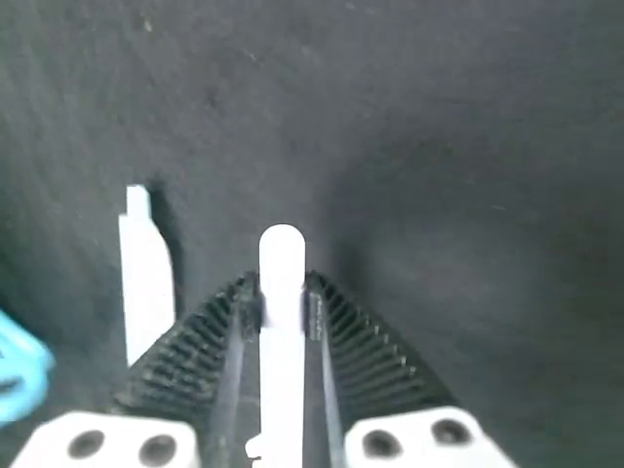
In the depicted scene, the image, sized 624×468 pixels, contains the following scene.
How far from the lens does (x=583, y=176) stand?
143 millimetres

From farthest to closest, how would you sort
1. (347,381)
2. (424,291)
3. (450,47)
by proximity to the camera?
(424,291) > (450,47) > (347,381)

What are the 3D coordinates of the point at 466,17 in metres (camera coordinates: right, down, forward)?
(0.042, -0.063, 0.128)

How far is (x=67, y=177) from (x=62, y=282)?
0.04 m

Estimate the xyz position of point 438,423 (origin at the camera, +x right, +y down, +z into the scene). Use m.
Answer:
(0.021, 0.034, 0.079)

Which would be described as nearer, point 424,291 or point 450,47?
point 450,47

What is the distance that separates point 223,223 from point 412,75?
0.252ft

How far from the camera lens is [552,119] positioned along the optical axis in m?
0.14

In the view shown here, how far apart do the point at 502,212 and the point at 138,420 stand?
12.2 centimetres

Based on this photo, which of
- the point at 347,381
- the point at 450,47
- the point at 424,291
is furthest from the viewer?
the point at 424,291

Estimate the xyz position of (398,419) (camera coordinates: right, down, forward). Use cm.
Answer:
(1.4, 3.3, 7.9)

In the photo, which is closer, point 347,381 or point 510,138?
point 347,381

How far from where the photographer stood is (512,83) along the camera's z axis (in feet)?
0.44

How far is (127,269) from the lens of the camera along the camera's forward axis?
5.75 inches

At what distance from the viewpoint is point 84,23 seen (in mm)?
129

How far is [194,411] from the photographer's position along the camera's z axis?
82 mm

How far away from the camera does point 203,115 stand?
137 mm

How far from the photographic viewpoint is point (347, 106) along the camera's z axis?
0.14 metres

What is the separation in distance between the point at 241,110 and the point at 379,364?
0.09 metres

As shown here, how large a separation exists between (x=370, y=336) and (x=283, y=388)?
4.7cm

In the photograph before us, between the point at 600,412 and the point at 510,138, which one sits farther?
the point at 600,412

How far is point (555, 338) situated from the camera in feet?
0.54
